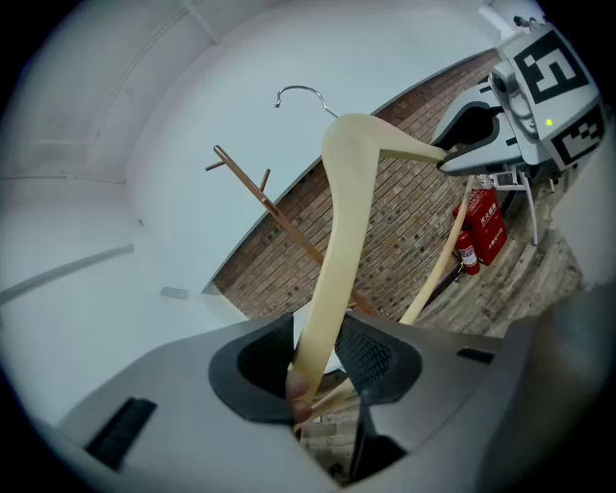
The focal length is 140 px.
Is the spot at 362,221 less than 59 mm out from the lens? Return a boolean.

false

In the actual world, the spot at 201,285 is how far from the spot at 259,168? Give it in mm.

982

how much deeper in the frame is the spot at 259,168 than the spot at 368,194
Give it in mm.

658

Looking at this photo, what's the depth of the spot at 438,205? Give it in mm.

828

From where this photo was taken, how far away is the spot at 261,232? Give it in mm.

983

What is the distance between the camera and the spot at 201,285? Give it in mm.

982

